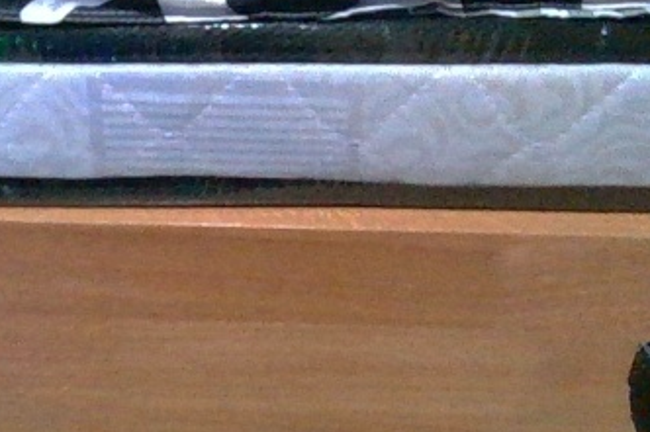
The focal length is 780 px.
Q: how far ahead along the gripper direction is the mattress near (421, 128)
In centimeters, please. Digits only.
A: 20.7
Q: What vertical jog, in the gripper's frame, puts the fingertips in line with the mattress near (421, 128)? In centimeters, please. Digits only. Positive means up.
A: -6.1
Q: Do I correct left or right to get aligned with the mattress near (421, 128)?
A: right
